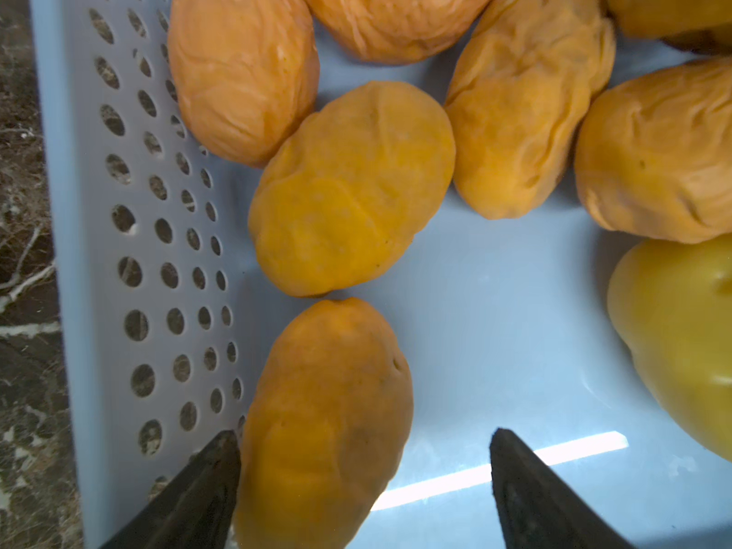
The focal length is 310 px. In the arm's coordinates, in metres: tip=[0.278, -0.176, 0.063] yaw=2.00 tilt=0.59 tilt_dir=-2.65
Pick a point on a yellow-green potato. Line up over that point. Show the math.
Yellow-green potato: at (707, 305)
Spot straight below the gripper: (364, 447)
Error right in the image ~ 0.116 m
Error up in the image ~ 0.040 m
Image right, in the arm's axes = (cos(yaw), sin(yaw)) = (cos(2.00), sin(2.00)) = (-0.416, 0.909)
Image up, in the arm's axes = (-sin(yaw), cos(yaw)) = (-0.909, -0.416)
Move = error right * image right + error up * image up = 0.116 * (-0.416, 0.909) + 0.040 * (-0.909, -0.416) = (-0.085, 0.089) m
Target = tip + move = (0.278, -0.176) + (-0.085, 0.089) = (0.193, -0.087) m
Distance to move = sqrt((-0.085)**2 + 0.089**2) = 0.123 m
Lined up to begin with (within 0.02 m)? 0.123 >= 0.02, so no
